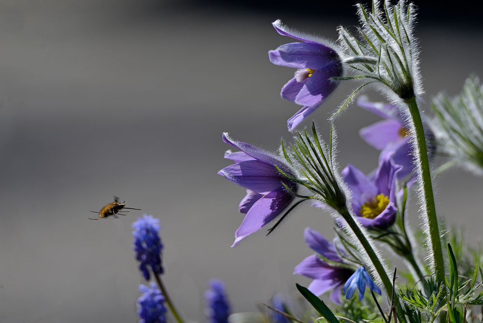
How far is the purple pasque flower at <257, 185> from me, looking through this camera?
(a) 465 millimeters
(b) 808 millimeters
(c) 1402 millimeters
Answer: a
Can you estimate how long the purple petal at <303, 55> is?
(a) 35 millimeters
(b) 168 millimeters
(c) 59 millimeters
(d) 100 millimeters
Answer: a
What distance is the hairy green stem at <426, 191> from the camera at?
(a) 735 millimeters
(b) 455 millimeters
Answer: b
